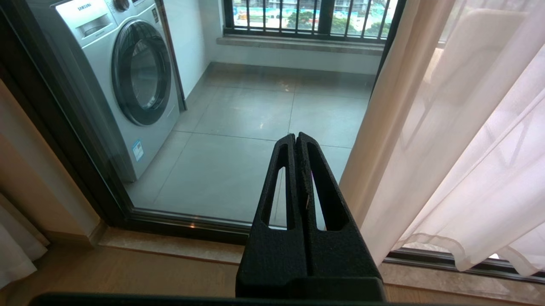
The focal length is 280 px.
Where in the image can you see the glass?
[238, 128]

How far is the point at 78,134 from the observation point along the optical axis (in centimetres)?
84.2

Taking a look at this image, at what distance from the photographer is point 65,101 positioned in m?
0.77

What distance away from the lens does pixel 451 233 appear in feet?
3.04

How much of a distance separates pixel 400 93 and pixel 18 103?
94.4 cm

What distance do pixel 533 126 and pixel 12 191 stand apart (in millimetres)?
1511

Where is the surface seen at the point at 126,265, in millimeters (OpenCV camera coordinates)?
(-584, 438, 1095)

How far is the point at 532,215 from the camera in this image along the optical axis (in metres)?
0.79

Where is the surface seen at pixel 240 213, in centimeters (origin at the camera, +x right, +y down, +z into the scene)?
(-13.9, 25.7, 121.5)

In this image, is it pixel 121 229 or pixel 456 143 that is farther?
pixel 121 229

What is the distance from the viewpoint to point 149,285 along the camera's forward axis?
40.81 inches

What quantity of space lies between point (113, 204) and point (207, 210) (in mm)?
368

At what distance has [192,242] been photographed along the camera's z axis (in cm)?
118.7

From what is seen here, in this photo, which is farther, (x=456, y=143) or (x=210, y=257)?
(x=210, y=257)

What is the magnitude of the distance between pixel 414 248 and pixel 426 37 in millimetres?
984

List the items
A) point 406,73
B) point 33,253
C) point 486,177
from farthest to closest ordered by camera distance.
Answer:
point 33,253 → point 486,177 → point 406,73

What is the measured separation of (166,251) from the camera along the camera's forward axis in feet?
3.76

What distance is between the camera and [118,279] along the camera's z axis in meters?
1.05
